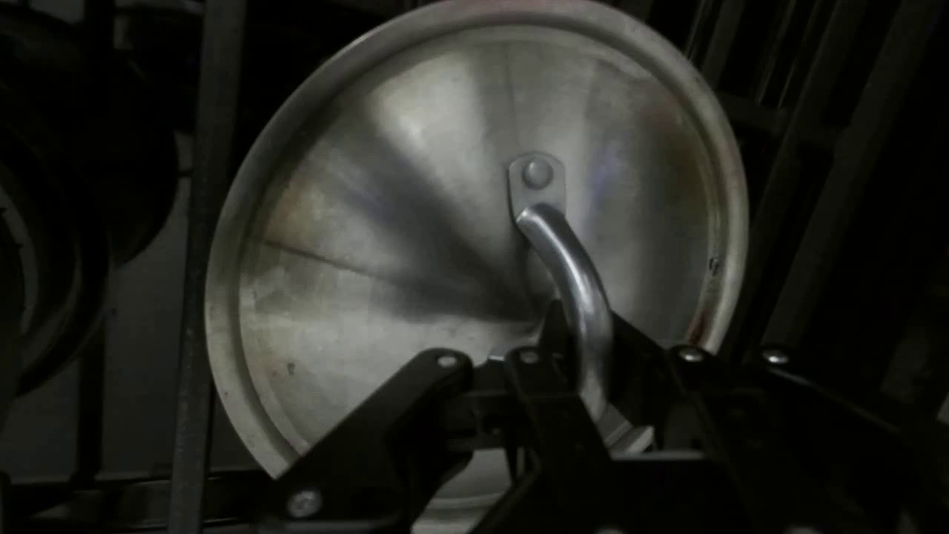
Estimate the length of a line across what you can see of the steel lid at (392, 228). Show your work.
Physical size ≈ 17.1 cm
Endpoints: (206, 281), (731, 132)
Size in pixels = √((731 − 206)² + (281 − 132)²) = 546 px
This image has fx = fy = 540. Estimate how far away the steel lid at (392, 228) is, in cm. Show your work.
Depth = focal length × physical size / size in pixels = 540 × 17.1 / 546 = 16.9 cm
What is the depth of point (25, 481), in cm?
18.8
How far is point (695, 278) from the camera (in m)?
0.201
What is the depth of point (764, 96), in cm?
21.3
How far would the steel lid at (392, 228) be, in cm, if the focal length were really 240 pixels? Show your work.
Depth = focal length × physical size / size in pixels = 240 × 17.1 / 546 = 7.5 cm
